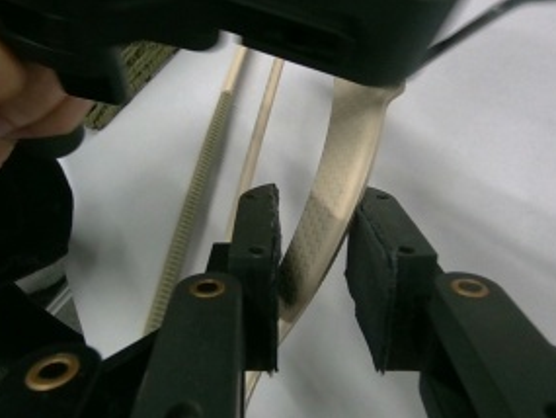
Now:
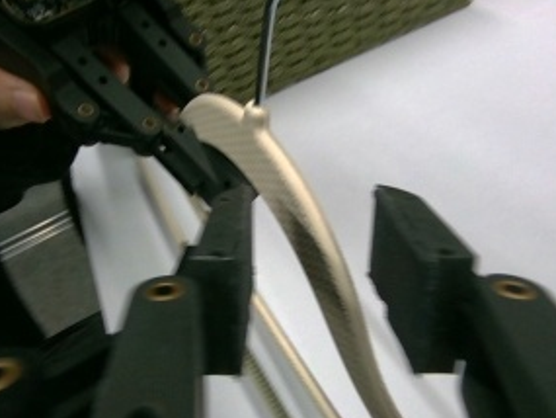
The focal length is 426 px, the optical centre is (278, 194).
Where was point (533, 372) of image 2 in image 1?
on the gripper
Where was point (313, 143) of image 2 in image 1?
hidden
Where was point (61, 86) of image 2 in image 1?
moved
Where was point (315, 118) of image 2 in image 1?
hidden
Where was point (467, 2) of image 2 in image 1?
out of view
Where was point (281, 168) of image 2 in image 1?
moved
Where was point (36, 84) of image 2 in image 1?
moved
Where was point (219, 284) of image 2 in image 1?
on the gripper
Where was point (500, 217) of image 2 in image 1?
out of view
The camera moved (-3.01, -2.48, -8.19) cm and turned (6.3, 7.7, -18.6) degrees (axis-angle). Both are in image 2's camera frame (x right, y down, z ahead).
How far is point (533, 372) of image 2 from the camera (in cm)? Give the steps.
Match in image 1: it moves with the camera, so can't triangulate
Depth ≈ 5.1 cm
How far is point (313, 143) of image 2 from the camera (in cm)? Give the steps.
Match in image 1: hidden, so can't triangulate
Depth ≈ 33.3 cm
